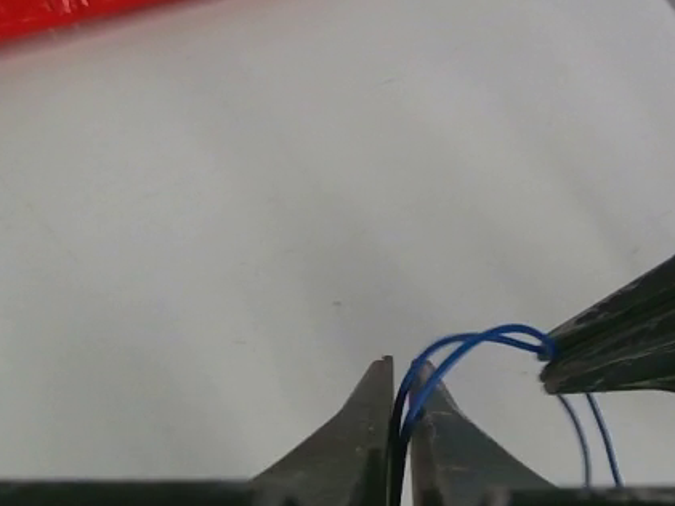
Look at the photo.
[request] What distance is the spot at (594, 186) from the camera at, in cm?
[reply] 53.6 centimeters
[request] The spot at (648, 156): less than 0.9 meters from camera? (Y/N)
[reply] Y
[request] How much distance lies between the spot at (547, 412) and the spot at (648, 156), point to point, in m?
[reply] 0.288 meters
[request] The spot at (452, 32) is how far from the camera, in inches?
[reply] 22.6 inches
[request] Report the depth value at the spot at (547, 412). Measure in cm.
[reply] 43.2 centimeters
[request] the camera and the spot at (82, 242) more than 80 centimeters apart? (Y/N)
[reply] N
